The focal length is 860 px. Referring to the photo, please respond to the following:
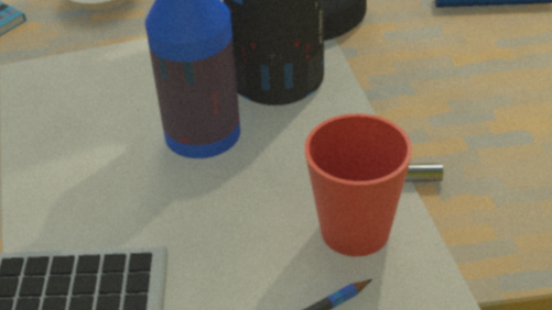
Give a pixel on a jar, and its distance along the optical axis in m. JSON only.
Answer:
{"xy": [274, 7], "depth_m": 0.683}

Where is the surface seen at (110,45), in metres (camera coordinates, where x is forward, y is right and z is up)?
(0.839, -0.163, 0.108)

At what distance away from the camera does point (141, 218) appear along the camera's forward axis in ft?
2.176

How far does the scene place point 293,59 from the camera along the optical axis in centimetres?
72.1

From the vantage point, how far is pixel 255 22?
695 mm

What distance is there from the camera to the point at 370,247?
62.1cm

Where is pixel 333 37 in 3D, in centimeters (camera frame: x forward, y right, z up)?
(82.3, 5.4, 11.1)

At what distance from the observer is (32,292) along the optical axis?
0.590 metres

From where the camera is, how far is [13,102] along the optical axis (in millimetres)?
779

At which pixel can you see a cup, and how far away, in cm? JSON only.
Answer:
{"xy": [357, 158], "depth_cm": 63.4}

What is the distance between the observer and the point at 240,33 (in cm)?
71.1

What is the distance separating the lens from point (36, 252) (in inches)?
24.50
